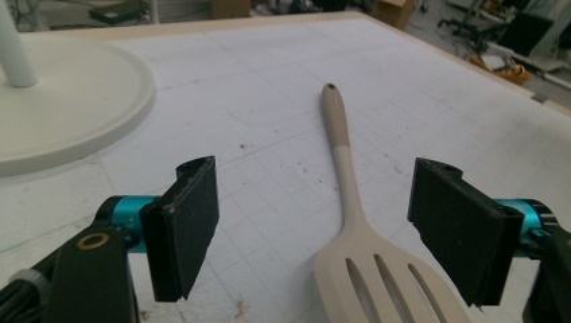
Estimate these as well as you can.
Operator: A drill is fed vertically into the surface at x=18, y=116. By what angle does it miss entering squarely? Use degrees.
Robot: 1 degree
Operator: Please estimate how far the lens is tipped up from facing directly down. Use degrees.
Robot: 48 degrees
